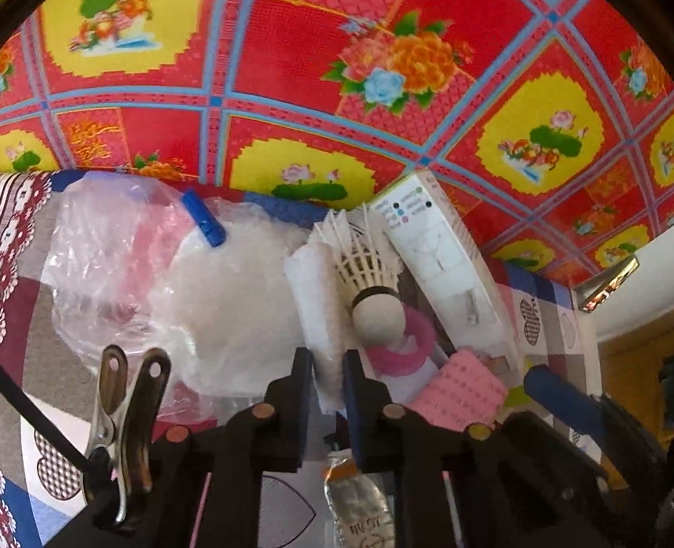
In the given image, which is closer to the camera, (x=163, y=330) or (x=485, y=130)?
(x=163, y=330)

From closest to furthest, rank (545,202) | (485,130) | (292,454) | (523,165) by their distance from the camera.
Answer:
1. (292,454)
2. (485,130)
3. (523,165)
4. (545,202)

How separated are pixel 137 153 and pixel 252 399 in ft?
0.646

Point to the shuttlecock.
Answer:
(371,288)

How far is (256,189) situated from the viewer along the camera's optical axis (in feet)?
0.695

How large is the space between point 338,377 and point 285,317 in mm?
59

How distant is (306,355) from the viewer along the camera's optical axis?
0.365ft

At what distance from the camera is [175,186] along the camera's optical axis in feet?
0.604

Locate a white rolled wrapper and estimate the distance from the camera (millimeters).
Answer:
(314, 293), 120 millimeters

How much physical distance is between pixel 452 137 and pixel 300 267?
0.454 ft

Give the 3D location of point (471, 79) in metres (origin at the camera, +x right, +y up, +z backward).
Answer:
(0.080, 0.115, -0.121)

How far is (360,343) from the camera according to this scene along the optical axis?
0.423 ft

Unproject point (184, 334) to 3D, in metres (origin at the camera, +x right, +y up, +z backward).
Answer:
(-0.075, -0.029, -0.120)

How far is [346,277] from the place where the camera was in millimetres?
145

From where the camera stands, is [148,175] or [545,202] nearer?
[148,175]

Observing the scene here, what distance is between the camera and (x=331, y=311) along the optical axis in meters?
0.119

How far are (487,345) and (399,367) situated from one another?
67 mm

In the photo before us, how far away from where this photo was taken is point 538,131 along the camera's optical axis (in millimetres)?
143

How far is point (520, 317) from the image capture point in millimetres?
275
